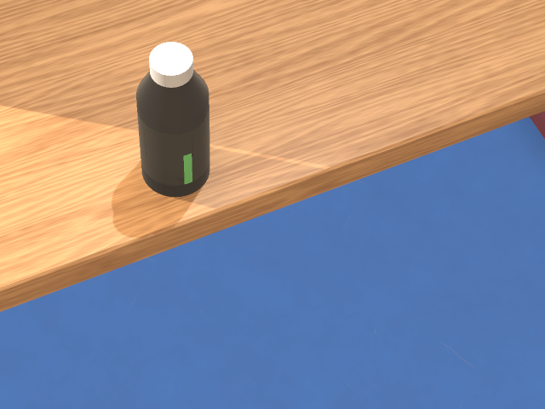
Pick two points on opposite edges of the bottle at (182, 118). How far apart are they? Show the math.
Actual size ≈ 5.0 cm
Endpoints: (138, 119), (209, 118)
Size in pixels = √((209 - 138)² + (119 - 118)²) = 71 px
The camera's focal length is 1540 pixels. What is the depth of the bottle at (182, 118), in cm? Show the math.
Depth = focal length · actual size / size in pixels = 1540 · 5.0 / 71 = 108.5 cm
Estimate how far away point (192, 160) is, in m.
1.113
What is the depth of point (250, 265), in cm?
192.2
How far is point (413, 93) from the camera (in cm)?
120.7
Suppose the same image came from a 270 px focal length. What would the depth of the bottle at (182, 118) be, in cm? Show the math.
Depth = focal length · actual size / size in pixels = 270 · 5.0 / 71 = 19.0 cm
